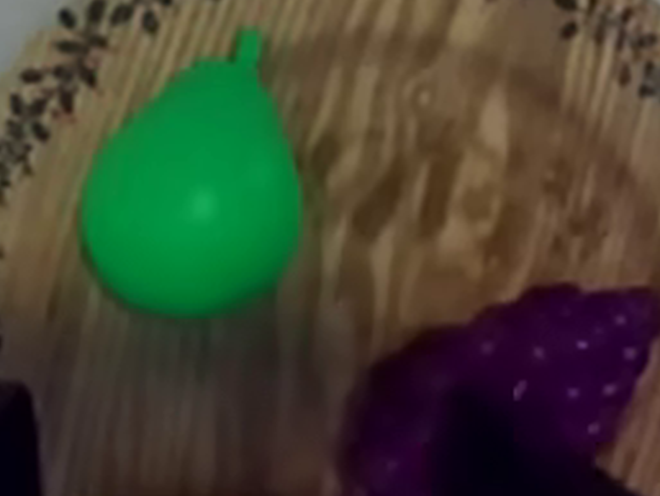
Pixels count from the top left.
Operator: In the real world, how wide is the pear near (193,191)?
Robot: approximately 67 millimetres
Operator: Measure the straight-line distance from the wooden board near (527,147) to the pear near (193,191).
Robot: approximately 130 millimetres
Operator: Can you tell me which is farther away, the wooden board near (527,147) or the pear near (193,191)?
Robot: the wooden board
